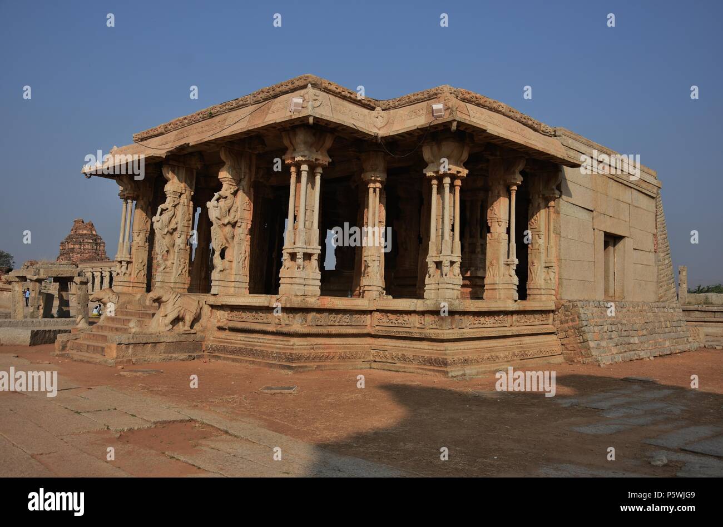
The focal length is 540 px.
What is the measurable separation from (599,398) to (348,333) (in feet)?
15.4

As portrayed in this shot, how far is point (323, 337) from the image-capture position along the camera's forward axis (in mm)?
10438

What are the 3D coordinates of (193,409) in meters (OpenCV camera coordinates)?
(-1.97, 1.72, 6.34)

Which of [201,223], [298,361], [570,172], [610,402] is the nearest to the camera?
[610,402]

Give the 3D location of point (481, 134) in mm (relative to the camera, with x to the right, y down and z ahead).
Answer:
(2361, -2548, 10617)

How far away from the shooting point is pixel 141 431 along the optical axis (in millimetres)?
5246

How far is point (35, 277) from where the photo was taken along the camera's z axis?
718 inches

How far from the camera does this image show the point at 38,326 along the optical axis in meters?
16.2

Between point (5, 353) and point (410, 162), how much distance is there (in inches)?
398

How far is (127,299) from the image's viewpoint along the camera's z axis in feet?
43.6

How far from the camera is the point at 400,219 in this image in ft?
52.1

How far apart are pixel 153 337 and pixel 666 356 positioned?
13.1m

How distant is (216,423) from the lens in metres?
5.59

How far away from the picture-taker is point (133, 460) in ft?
14.0

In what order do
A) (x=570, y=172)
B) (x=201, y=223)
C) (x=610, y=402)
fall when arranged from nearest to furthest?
(x=610, y=402)
(x=570, y=172)
(x=201, y=223)

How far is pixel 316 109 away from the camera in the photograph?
10.1 m

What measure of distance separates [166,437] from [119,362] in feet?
19.1

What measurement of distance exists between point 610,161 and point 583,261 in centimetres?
345

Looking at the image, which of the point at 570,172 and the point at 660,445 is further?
the point at 570,172

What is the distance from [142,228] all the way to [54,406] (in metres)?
10.1

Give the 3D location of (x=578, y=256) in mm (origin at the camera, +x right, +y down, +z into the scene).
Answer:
(5549, -178, 13805)

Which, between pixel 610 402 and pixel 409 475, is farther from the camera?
pixel 610 402
